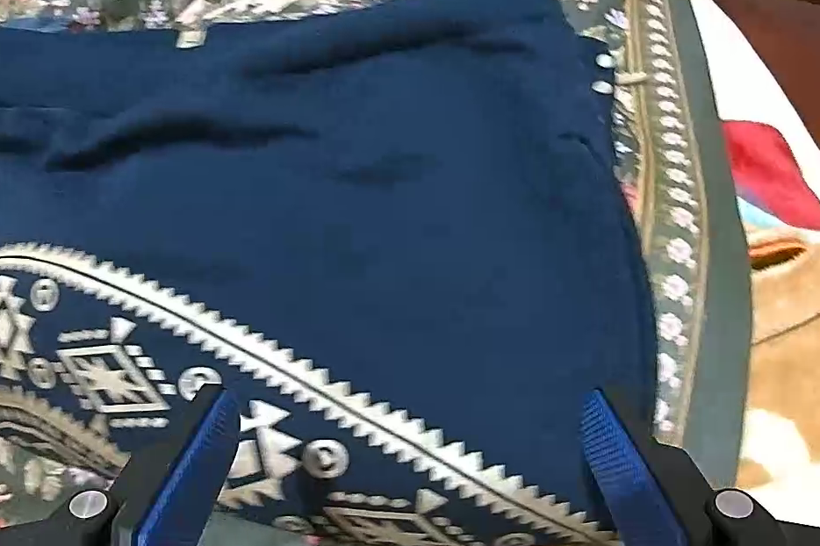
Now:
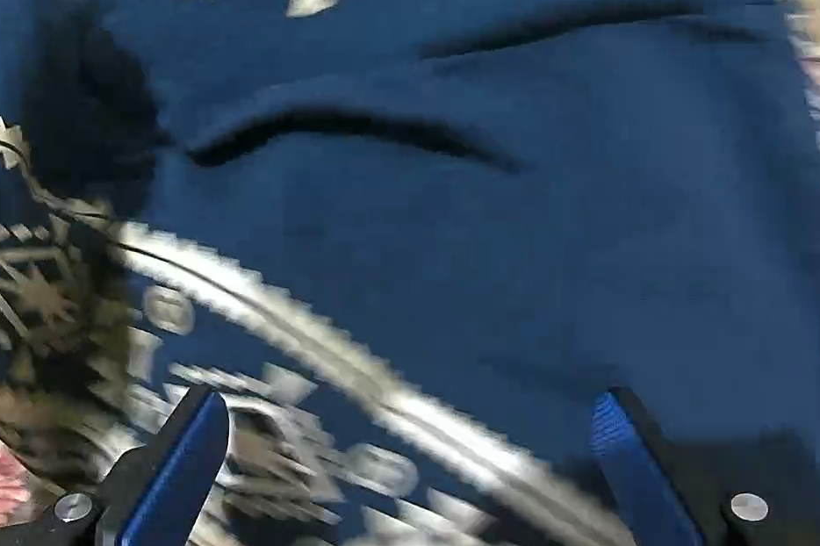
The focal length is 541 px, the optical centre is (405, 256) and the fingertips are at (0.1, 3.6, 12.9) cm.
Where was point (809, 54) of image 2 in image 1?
[622, 81]
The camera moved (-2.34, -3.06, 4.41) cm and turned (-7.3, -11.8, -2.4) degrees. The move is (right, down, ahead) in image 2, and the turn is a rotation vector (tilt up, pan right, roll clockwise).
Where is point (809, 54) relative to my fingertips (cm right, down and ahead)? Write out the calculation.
Match in image 1: (622, 81)
Lens distortion: too large to triangulate
Depth by eye ≈ 20.6 cm
Right of the camera ≈ 20.8 cm
Down from the camera ≈ -10.4 cm
Offset = (right, down, depth) - fingertips = (20.8, -10.4, 20.6) - (0.1, 3.6, 12.9) = (20.7, -14.0, 7.7) cm
Between the fingers? no
